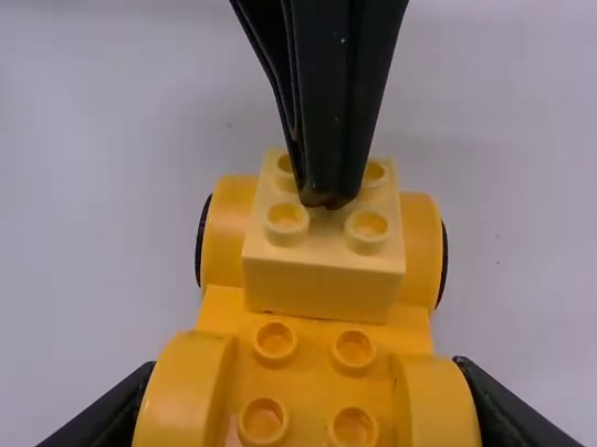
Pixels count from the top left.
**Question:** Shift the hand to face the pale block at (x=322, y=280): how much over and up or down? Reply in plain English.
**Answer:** 0.4 cm to the right and 2.5 cm up in the gripper's frame.

